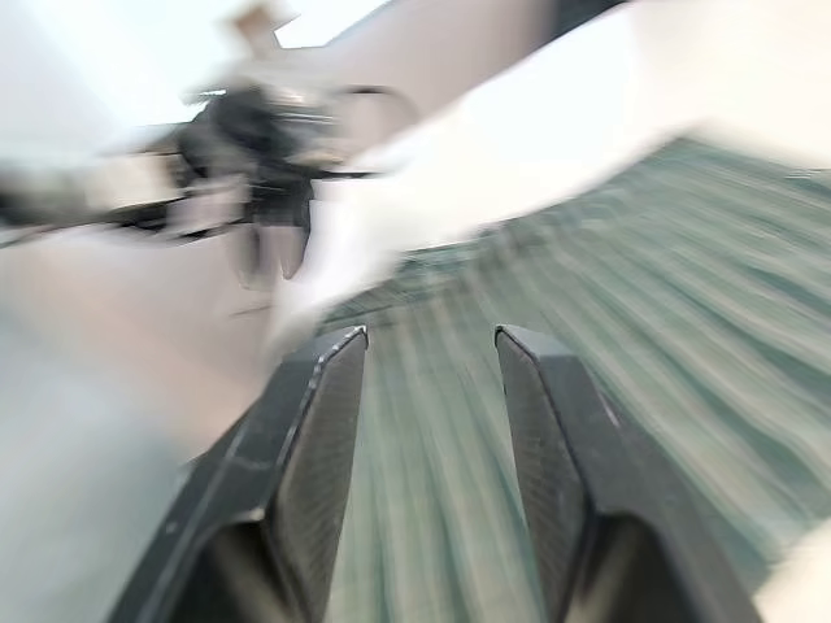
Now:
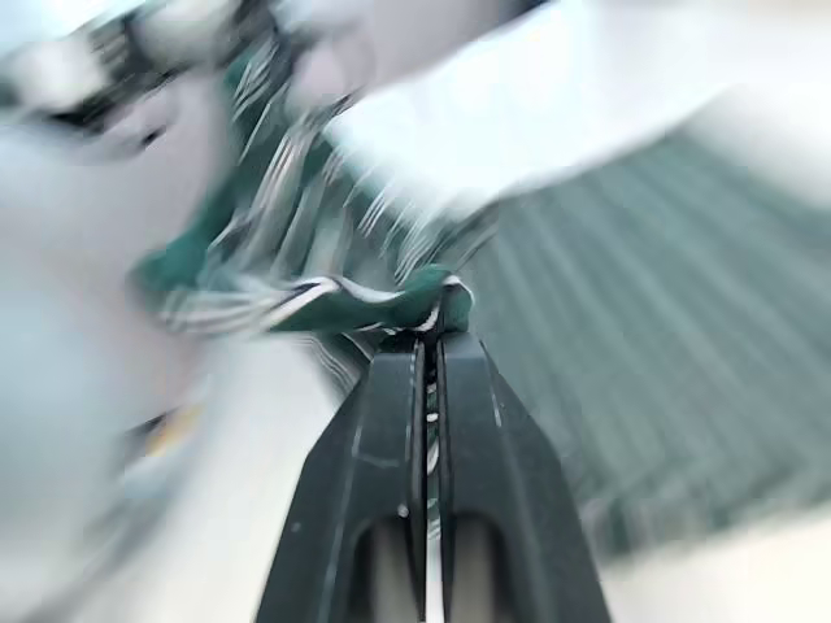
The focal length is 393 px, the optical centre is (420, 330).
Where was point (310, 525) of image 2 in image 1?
on the gripper
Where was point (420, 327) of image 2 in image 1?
moved
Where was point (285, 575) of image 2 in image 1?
on the gripper
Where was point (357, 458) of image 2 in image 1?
on the gripper
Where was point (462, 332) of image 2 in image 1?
on the gripper
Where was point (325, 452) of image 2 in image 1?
on the gripper
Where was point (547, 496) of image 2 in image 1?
on the gripper
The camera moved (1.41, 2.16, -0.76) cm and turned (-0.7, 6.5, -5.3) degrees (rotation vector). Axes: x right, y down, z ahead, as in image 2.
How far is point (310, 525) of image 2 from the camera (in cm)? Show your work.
Match in image 1: it moves with the camera, so can't triangulate
Depth by eye ~ 5.7 cm
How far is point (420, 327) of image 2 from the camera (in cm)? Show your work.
Match in image 1: it moved, so can't triangulate
Depth by eye ~ 8.8 cm
